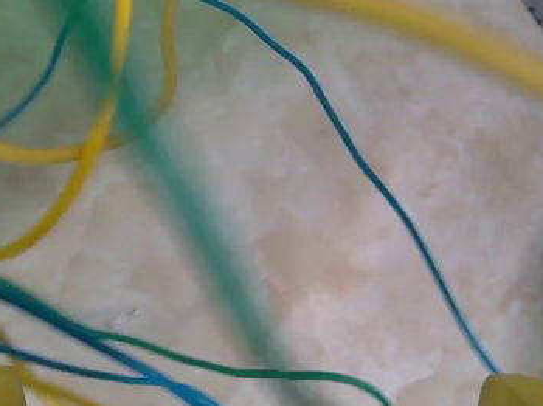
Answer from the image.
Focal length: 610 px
Looking through the camera, the spot at (405, 144) is about 367 millimetres away.
The spot at (411, 285) lies at a distance from the spot at (266, 395) of about 113 millimetres.
The spot at (182, 337) is at a depth of 250 millimetres.
